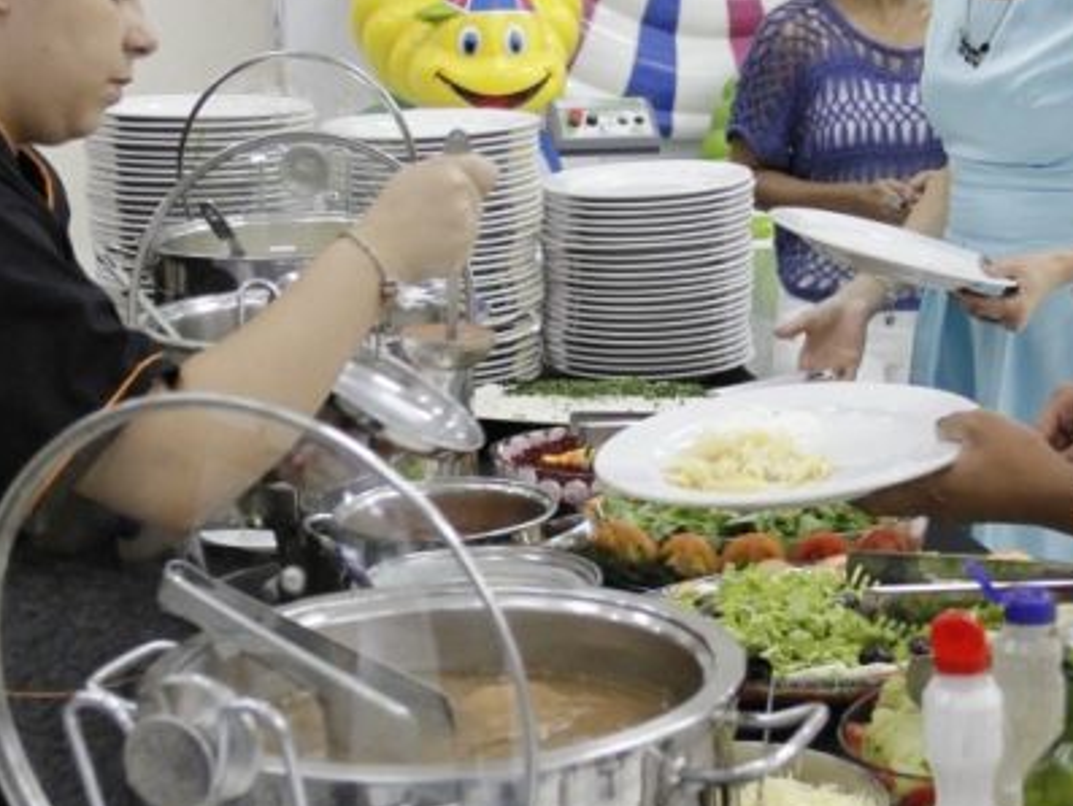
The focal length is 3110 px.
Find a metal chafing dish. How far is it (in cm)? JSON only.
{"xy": [341, 761], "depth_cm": 148.0}
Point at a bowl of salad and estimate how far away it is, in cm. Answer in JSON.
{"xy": [725, 539], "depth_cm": 248.3}
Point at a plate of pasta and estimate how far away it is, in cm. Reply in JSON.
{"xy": [782, 447], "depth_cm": 219.4}
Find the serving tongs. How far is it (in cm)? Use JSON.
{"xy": [960, 588], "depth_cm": 217.1}
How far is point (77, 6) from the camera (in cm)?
196.3
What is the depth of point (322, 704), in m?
1.498
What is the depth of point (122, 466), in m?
1.512
